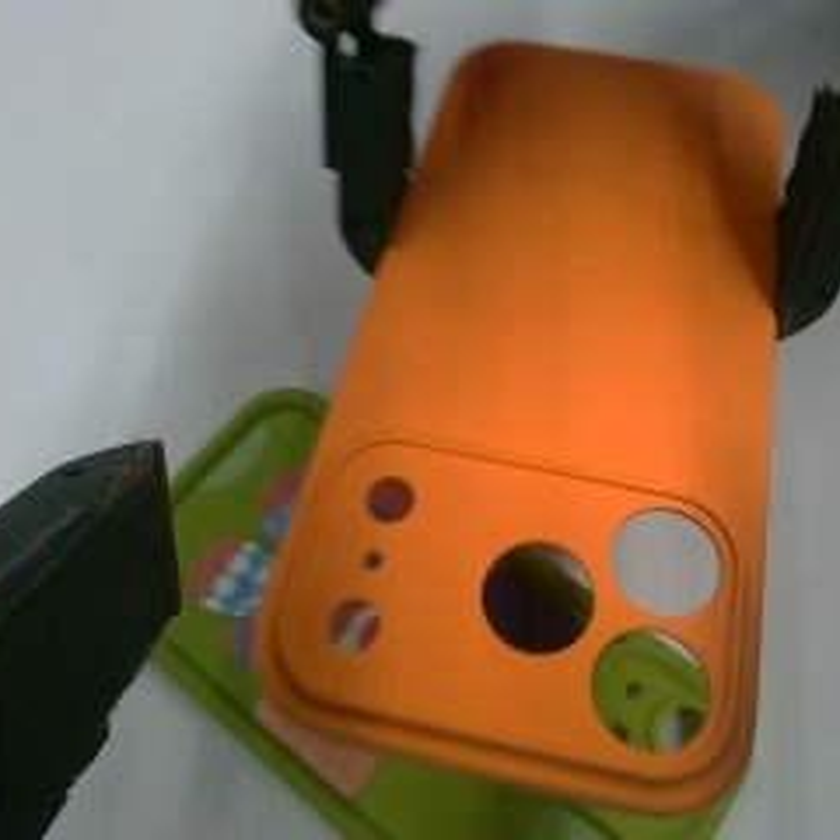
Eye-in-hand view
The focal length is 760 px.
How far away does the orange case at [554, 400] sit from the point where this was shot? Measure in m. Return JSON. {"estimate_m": 0.129}
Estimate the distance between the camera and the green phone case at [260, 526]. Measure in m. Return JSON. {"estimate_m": 0.191}
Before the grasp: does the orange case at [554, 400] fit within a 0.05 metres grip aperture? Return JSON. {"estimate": false}
